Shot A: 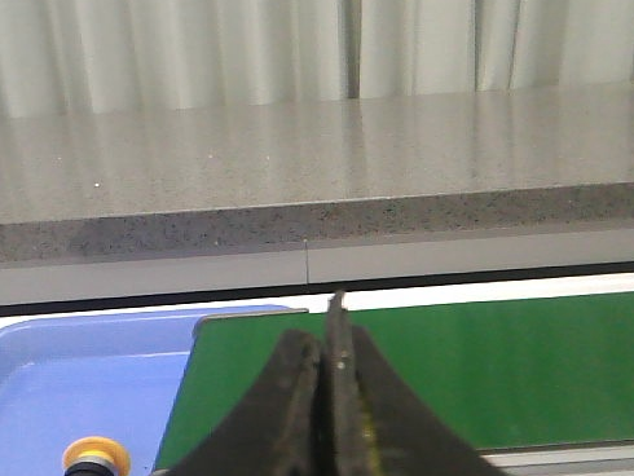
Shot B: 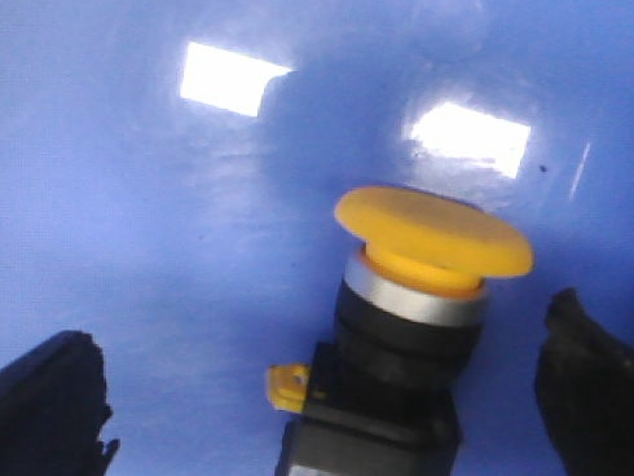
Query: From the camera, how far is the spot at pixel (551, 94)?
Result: 0.136 metres
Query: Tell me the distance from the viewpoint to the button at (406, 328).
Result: 0.118 metres
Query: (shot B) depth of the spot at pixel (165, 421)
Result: 0.157 metres
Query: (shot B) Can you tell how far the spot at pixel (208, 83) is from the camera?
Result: 0.141 metres
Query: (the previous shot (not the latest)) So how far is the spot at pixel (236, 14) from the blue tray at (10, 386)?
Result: 0.808 metres
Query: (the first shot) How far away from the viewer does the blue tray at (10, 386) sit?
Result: 0.510 metres
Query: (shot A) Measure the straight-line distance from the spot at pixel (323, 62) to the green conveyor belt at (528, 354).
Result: 0.883 metres
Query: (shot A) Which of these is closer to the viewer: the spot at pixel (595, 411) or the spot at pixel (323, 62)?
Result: the spot at pixel (595, 411)
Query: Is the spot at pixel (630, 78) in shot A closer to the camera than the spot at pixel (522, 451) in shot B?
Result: no
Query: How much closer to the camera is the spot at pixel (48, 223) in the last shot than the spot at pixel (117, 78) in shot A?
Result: 1.019 metres
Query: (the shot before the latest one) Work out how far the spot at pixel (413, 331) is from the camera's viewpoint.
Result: 0.415 metres
